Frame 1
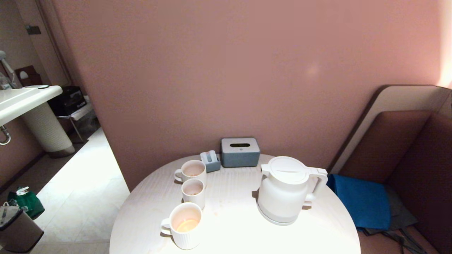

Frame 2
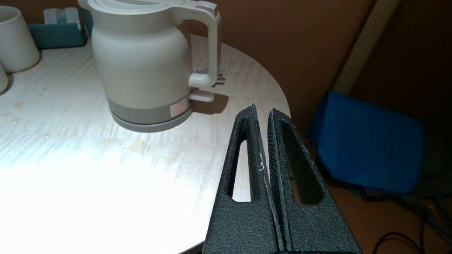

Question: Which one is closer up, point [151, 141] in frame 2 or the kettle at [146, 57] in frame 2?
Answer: kettle at [146, 57] in frame 2

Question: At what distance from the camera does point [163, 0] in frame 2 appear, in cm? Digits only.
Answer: 36.0

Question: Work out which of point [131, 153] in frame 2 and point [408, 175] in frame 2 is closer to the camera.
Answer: point [131, 153] in frame 2

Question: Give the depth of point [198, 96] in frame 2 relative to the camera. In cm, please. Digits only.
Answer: 44.4

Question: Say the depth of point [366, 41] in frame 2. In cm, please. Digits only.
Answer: 66.7

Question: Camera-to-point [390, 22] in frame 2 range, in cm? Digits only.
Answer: 61.7

